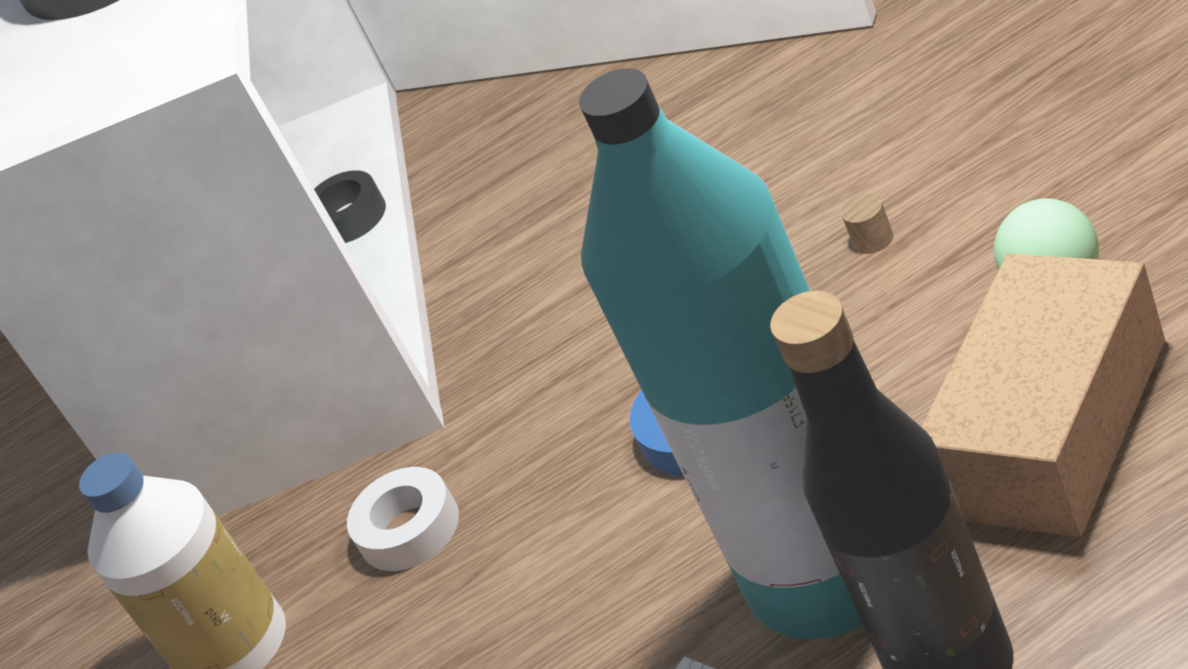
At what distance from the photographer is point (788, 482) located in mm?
1024

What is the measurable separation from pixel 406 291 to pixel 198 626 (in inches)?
11.25

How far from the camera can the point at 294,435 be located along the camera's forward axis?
51.05 inches

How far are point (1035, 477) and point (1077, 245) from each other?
0.161 metres

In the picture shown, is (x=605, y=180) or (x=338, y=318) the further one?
(x=338, y=318)

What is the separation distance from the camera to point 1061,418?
1.064 meters

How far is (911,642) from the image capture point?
1.001 metres

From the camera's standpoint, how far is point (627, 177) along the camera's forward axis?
0.939m

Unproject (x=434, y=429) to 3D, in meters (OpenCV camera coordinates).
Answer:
(-0.092, 0.055, 1.309)

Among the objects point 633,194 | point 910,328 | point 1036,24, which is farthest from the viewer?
point 1036,24

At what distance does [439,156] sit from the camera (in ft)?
4.963

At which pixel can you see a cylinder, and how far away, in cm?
(867, 223), 127.0 cm

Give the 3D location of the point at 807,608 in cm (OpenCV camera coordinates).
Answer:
(10.2, 13.1, 108.1)

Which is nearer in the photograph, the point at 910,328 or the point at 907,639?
the point at 907,639

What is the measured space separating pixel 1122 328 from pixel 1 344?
2.608 ft

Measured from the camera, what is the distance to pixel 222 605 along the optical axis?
119.0 centimetres

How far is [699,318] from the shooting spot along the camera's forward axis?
37.67 inches

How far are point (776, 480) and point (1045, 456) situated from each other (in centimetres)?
13.1
